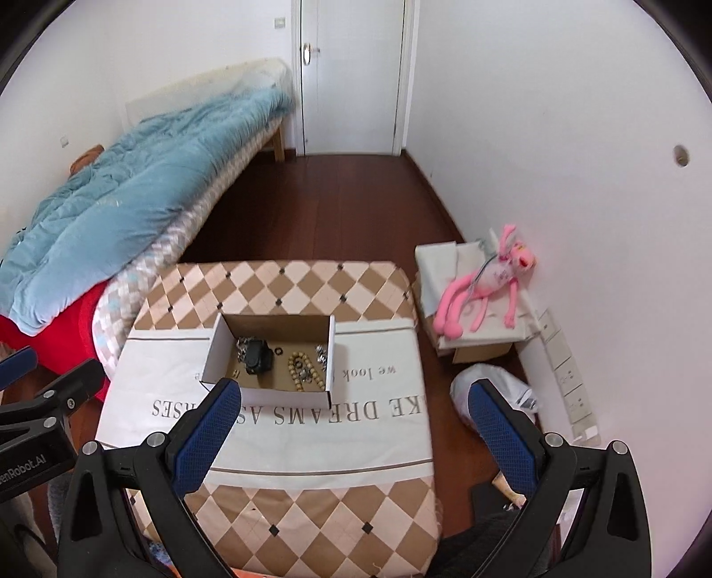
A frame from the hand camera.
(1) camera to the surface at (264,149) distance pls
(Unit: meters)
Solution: 2.041
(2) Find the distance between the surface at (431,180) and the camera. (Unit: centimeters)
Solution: 163.3
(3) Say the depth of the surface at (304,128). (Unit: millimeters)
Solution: 1968
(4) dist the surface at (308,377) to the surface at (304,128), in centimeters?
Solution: 226.2
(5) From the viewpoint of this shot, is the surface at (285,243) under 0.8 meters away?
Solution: no
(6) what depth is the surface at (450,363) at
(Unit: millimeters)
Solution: 921
